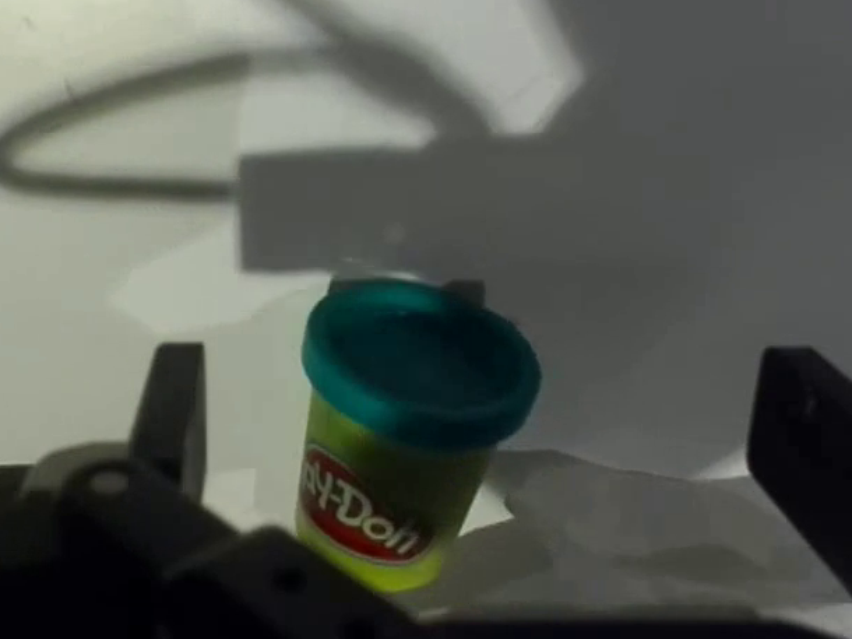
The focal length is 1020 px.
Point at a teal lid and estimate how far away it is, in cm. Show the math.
Location: (416, 365)
Opposite edges: (309, 316), (526, 415)
Size in the image = sqrt((526 - 309)^2 + (415 - 316)^2) = 239 px
Real size: about 5.0 cm
Distance = focal length * real size / size in the image = 1020 * 5.0 / 239 = 21.3 cm
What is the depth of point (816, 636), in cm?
9.5
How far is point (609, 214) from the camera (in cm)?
23.6
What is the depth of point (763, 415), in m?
0.158
